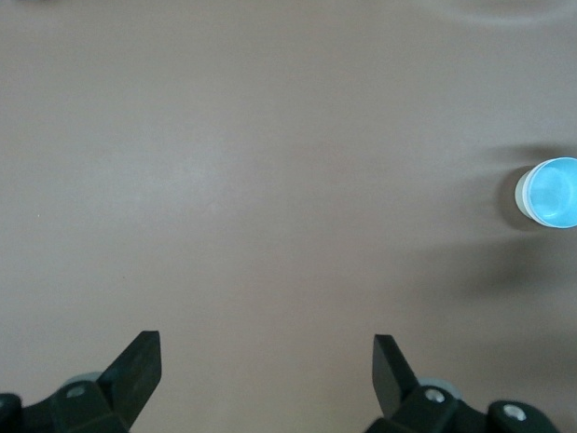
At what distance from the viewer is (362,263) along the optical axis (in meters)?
0.683

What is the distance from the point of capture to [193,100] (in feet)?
2.258

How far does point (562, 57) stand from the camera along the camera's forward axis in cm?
66.1

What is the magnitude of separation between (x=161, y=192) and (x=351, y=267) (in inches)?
15.40

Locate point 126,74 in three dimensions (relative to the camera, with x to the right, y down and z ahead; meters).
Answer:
(-0.311, -0.274, 0.692)

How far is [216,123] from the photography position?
688 mm

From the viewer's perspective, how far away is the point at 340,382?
689 mm

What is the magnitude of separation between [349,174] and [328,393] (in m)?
0.422

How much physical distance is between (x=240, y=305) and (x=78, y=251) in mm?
336

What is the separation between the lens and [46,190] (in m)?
0.703

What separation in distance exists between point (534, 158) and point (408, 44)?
0.318m

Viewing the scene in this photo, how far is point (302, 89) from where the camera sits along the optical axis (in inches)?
26.78

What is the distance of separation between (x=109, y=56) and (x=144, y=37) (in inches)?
2.99

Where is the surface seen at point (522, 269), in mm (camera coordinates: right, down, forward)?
(440, 100, 672)

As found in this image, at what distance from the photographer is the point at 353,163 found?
0.680 m

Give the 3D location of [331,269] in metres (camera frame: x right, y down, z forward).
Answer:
(0.081, 0.101, 0.685)

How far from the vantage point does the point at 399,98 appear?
0.674 meters

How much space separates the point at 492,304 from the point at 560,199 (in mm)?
230
